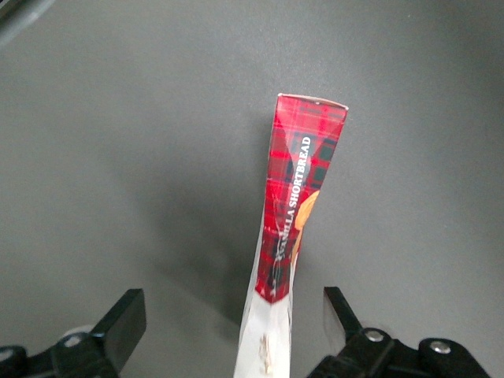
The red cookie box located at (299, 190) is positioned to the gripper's right.
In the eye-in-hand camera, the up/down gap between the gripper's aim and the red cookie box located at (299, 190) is 5 centimeters up.
